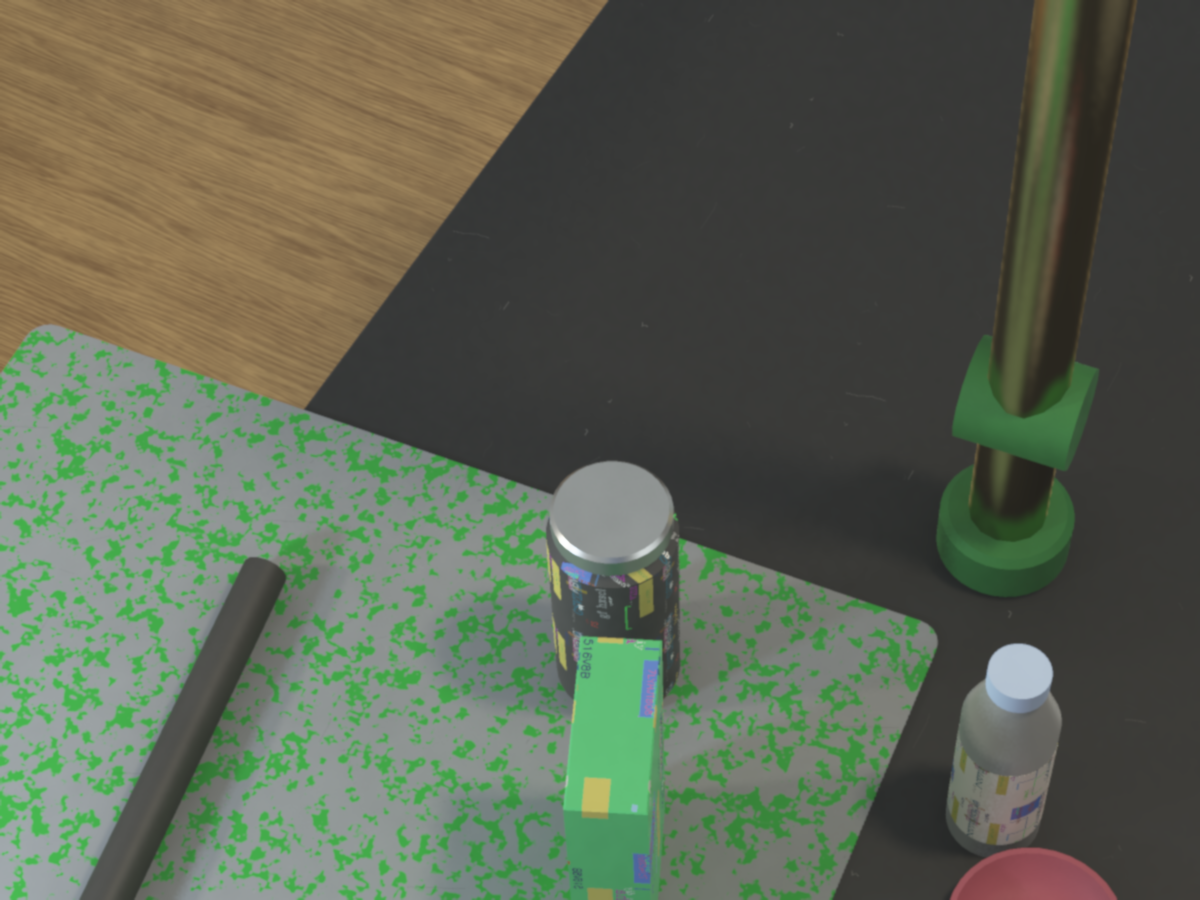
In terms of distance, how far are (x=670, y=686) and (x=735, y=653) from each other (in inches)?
1.77

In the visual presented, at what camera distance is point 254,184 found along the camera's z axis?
272.3 cm

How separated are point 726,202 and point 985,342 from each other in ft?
0.995

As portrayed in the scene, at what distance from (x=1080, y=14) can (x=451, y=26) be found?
5.858 ft

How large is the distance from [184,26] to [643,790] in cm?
178.7

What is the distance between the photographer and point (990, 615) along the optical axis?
147.0 centimetres

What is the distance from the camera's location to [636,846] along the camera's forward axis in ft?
4.094

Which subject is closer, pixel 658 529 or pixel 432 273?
pixel 658 529

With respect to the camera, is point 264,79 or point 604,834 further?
point 264,79

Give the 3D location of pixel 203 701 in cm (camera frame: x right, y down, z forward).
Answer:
(-20.6, 13.1, 142.2)

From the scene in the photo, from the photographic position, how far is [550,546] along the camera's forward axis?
1341 mm

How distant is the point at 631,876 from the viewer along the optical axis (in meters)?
1.273

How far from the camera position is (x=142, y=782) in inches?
54.97

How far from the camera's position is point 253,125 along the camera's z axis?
2.769 meters

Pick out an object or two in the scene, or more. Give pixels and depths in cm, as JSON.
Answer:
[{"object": "bottle", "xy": [1004, 754], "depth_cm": 130.2}]

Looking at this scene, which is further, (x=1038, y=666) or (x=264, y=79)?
(x=264, y=79)

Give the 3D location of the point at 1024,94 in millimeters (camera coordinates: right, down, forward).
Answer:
(183, -153, 1179)

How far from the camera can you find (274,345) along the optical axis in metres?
2.606
